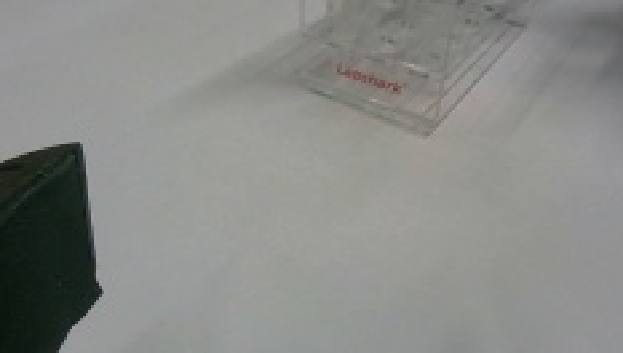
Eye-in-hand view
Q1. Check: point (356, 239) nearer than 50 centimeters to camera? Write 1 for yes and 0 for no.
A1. 1

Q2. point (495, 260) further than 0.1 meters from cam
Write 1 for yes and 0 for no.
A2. 1

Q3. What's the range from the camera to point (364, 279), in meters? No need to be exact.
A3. 0.22 meters.

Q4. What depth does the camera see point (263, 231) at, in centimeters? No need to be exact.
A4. 23 centimeters.

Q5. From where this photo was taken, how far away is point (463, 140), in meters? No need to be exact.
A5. 0.28 meters.

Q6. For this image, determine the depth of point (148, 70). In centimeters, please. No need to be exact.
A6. 33 centimeters.

